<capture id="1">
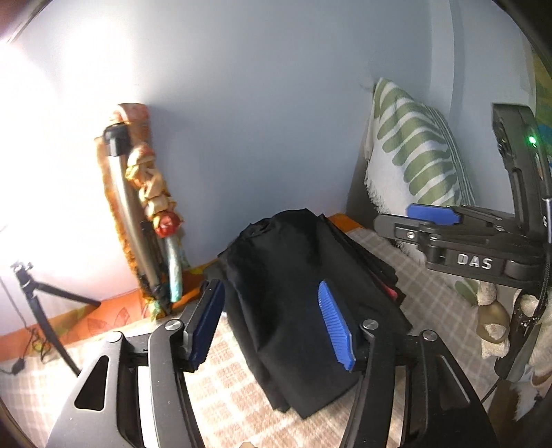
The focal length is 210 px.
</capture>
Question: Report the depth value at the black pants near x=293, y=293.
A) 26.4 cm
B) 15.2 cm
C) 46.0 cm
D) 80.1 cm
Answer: A) 26.4 cm

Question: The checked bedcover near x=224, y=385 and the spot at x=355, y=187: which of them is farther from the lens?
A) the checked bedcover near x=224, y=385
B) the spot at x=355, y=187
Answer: B) the spot at x=355, y=187

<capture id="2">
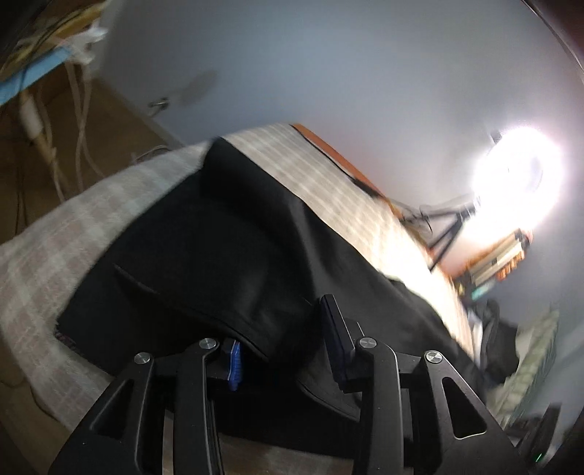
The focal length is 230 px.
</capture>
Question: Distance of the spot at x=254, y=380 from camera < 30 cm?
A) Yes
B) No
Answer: A) Yes

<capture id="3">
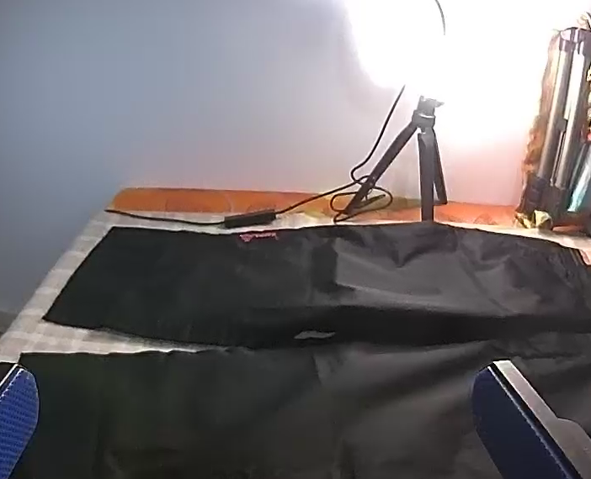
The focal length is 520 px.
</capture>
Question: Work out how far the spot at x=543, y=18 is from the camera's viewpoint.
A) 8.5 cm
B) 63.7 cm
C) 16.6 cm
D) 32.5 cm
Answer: B) 63.7 cm

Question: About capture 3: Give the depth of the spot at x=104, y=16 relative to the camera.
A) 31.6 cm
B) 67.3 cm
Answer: B) 67.3 cm

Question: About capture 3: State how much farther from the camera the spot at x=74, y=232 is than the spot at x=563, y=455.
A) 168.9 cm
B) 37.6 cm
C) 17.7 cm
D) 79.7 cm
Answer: D) 79.7 cm

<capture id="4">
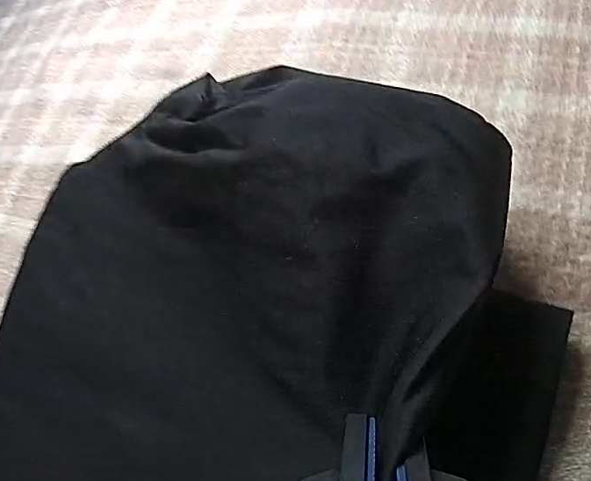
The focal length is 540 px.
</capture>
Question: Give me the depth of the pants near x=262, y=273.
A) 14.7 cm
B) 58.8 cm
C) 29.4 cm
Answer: A) 14.7 cm

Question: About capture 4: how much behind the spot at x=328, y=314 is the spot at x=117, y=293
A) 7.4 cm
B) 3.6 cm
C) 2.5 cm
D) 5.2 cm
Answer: B) 3.6 cm

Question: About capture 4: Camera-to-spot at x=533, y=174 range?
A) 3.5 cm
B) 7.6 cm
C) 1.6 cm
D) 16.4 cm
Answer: D) 16.4 cm

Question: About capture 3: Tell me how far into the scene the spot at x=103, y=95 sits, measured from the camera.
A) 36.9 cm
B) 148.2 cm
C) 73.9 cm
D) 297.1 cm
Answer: C) 73.9 cm

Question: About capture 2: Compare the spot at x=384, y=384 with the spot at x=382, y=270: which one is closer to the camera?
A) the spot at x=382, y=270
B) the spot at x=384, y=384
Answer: B) the spot at x=384, y=384

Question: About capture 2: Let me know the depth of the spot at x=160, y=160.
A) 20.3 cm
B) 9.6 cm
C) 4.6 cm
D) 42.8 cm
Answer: A) 20.3 cm

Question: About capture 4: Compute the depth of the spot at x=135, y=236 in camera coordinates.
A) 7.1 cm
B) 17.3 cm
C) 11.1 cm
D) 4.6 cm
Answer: B) 17.3 cm

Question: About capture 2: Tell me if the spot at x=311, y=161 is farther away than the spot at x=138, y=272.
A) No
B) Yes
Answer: B) Yes

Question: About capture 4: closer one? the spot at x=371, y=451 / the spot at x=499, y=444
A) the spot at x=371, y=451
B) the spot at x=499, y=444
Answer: A) the spot at x=371, y=451

